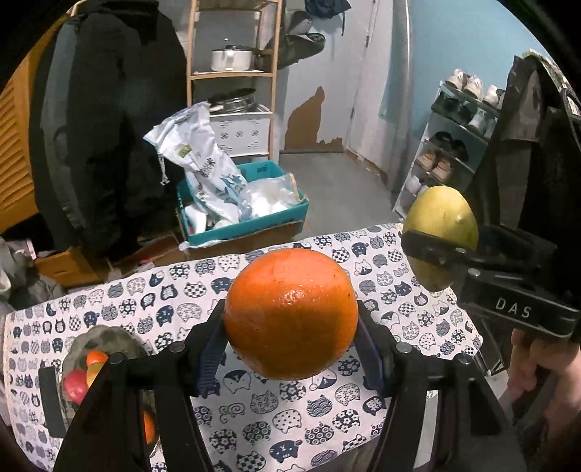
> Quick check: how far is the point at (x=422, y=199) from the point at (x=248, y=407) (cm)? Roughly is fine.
approx. 34 cm
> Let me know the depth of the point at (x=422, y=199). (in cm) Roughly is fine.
approx. 14 cm
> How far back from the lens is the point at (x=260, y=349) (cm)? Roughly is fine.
approx. 8 cm
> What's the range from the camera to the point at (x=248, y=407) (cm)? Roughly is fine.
approx. 26 cm
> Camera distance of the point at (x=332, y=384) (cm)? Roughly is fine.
approx. 30 cm
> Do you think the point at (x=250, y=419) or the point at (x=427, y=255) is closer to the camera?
the point at (x=427, y=255)
